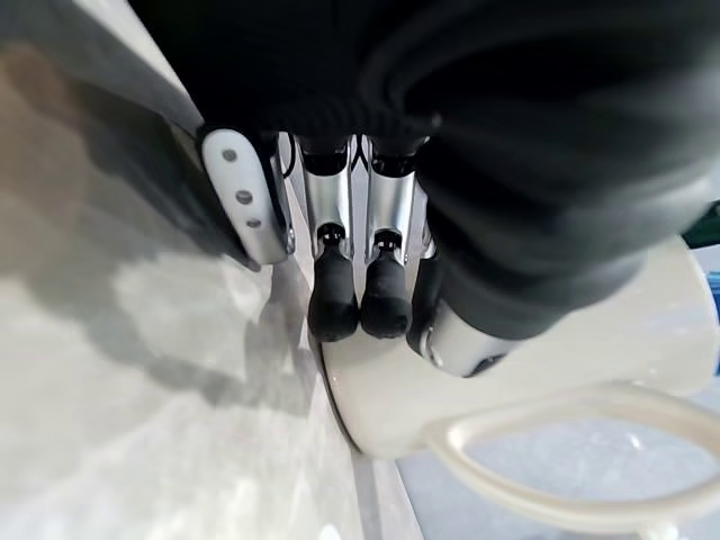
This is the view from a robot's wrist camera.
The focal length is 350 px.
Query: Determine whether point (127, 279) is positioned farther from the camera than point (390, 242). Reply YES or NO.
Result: NO
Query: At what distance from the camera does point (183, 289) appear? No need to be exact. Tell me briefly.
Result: 81 mm or so.
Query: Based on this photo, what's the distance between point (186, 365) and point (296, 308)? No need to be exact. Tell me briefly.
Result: Close to 79 mm.
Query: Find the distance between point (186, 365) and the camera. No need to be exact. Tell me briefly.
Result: The depth is 73 mm.
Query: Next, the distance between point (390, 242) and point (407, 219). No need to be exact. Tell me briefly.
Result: The distance is about 11 mm.
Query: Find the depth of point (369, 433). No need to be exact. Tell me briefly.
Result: It's roughly 160 mm from the lens.
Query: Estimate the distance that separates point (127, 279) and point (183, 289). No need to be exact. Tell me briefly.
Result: 16 mm or so.
